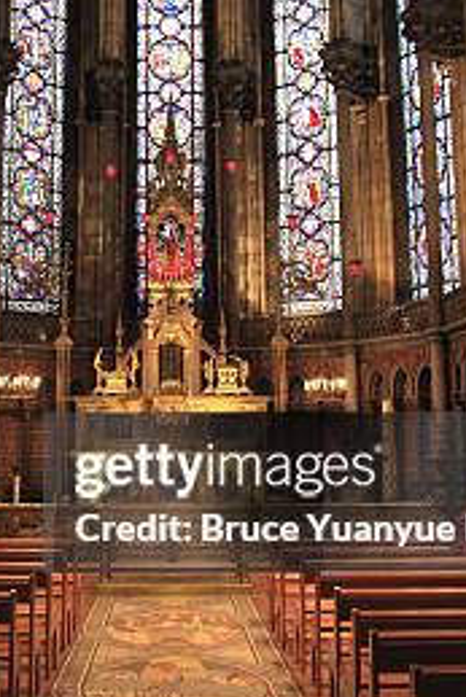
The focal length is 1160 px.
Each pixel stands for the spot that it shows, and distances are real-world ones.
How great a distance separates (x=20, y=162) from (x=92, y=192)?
237cm

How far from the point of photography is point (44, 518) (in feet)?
71.3

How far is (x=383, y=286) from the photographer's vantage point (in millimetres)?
32282

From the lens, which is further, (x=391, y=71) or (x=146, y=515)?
(x=391, y=71)

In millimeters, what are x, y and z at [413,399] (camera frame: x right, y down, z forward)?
(4493, 1233, 29755)

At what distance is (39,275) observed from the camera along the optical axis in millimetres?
34120

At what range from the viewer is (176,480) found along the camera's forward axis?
888 inches

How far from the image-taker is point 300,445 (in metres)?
26.8

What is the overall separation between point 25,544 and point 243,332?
18079mm

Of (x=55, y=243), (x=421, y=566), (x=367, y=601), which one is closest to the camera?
(x=367, y=601)

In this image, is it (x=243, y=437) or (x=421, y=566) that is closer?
(x=421, y=566)

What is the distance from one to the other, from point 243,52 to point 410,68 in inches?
218

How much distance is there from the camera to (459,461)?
2285 cm

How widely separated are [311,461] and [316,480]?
28cm

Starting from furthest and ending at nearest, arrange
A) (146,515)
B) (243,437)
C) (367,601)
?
(243,437), (146,515), (367,601)

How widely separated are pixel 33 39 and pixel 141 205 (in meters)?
6.18

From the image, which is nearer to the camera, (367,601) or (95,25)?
(367,601)

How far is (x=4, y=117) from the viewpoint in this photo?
33263mm

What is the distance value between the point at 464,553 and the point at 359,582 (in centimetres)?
636

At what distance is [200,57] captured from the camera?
36.4 meters

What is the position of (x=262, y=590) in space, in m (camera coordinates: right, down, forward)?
(0.44, 3.70, 18.54)

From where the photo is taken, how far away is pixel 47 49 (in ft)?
116

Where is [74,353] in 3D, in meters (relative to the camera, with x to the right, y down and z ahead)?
(-4.56, 0.14, 33.37)
